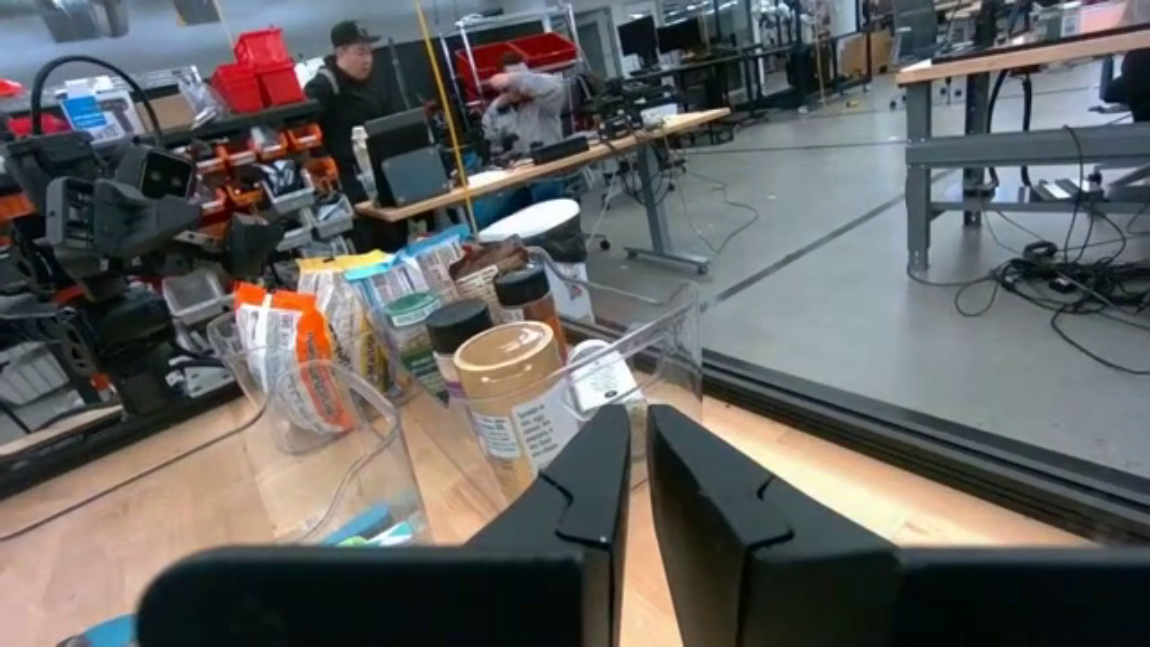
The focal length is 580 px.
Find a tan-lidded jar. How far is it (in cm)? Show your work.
Pixel: (509, 362)
Edge pixels: (474, 421), (567, 394)
Apparent size = √((567 − 474)² + (421 − 394)²) = 97 px
Actual size ≈ 5.5 cm
Distance = focal length × actual size ÷ apparent size = 580 × 5.5 ÷ 97 = 32.9 cm
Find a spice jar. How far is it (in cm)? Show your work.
Pixel: (408, 311)
Edge pixels: (410, 296), (416, 378)
Apparent size = √((416 − 410)² + (378 − 296)²) = 82 px
Actual size ≈ 6.6 cm
Distance = focal length × actual size ÷ apparent size = 580 × 6.6 ÷ 82 = 46.7 cm
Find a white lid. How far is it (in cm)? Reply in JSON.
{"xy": [536, 218], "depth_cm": 241.6}
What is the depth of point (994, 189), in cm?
249.9
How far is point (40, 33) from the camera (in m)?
3.81
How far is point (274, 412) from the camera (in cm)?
50.4
